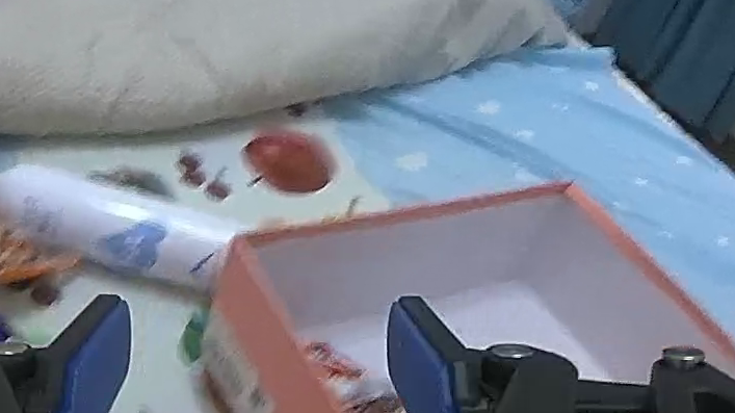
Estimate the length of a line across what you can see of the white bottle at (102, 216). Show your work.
Actual span ≈ 5.6 cm
Opposite edges: (90, 258), (111, 185)
Span in pixels = √((111 - 90)² + (258 - 185)²) = 76 px
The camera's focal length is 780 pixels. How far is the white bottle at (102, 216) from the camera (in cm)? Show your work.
Distance from the camera = focal length × actual span / span in pixels = 780 × 5.6 / 76 = 57.5 cm
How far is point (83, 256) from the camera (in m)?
0.56
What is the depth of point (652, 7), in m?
2.46
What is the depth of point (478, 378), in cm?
10.7
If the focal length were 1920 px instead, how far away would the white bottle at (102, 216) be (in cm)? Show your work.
Distance from the camera = focal length × actual span / span in pixels = 1920 × 5.6 / 76 = 141.5 cm
